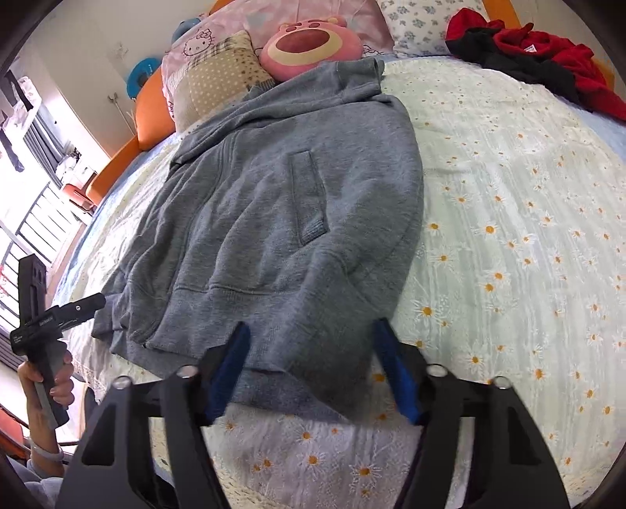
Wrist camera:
Point column 223, row 259 appears at a camera distance of 17.5 centimeters.
The range from the camera to point column 169, row 287 is 19.6 centimeters.
In camera coordinates, point column 473, row 253 has a depth of 12.0 centimeters.
Measured from the camera, point column 284, row 248 sits behind point column 392, row 248 by 3.4 centimeters.
